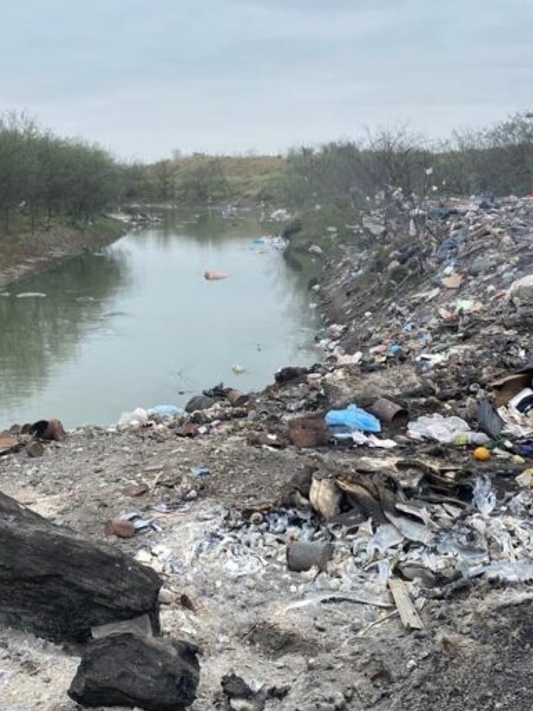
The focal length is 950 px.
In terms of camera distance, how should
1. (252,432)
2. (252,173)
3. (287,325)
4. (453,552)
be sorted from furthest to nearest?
(252,173), (287,325), (252,432), (453,552)

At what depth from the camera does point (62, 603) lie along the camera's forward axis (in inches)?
172

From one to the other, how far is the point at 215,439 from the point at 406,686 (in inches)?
156

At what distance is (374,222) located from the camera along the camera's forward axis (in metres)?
24.1

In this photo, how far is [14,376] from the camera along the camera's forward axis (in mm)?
14856

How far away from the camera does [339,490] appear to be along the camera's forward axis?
5.71 metres

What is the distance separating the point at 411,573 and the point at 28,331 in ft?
51.1

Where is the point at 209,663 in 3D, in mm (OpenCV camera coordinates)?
(-265, 1439, 4381)

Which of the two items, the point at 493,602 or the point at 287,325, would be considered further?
the point at 287,325

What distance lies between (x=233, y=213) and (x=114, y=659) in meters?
58.6

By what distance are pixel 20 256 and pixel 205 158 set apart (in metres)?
51.4

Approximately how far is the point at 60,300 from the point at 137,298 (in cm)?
206

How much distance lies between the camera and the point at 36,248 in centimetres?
3239

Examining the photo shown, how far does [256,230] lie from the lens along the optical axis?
1911 inches

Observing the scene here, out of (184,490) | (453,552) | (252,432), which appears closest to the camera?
(453,552)

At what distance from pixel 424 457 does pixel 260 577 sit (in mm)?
2089

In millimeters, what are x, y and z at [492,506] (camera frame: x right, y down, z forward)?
(1327, 903, 5780)

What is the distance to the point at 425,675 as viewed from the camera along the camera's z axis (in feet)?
13.5

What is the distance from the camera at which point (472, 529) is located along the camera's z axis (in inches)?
213

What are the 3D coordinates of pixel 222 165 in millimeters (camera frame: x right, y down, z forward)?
(-3759, -15699, 79289)

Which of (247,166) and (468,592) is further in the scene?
(247,166)

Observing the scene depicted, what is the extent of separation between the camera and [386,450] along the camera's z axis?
23.5ft

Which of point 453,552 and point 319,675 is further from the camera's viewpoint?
point 453,552
